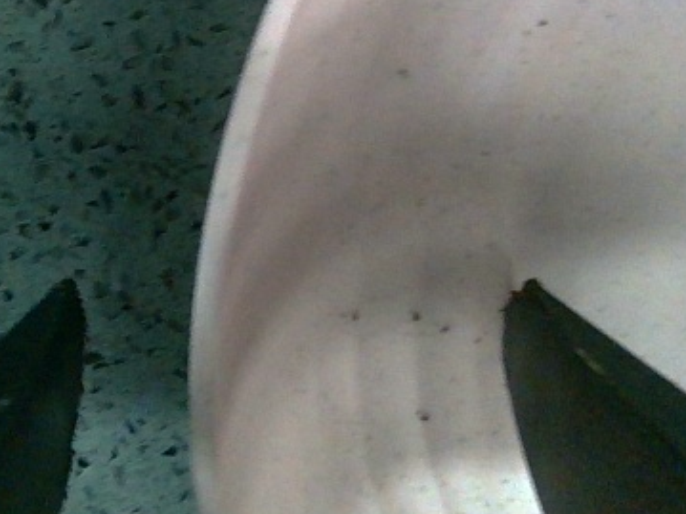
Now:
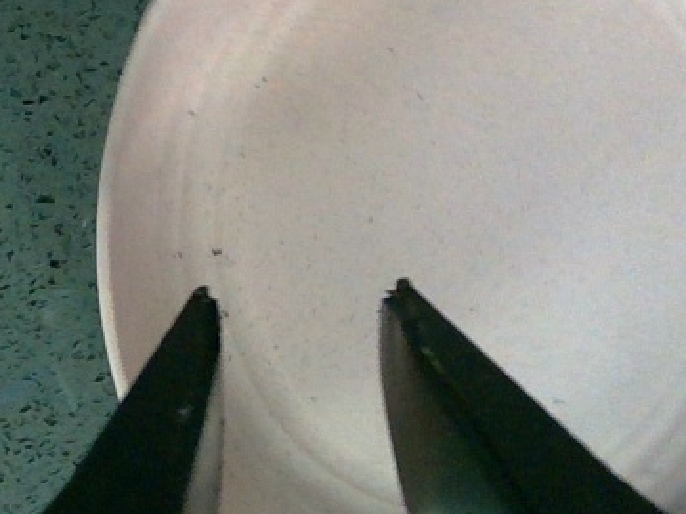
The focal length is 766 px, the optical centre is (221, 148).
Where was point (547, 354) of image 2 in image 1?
out of view
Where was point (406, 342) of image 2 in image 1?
on the gripper
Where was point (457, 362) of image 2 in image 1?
on the gripper
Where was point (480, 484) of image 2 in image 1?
on the gripper
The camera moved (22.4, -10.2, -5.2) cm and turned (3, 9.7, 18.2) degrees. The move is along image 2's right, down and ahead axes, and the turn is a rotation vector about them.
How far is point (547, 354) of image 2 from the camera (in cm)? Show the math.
Match in image 1: out of view, so can't triangulate
Depth by eye: about 20.8 cm
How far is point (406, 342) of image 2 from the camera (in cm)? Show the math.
Match in image 1: it moves with the camera, so can't triangulate
Depth by eye: about 8.9 cm
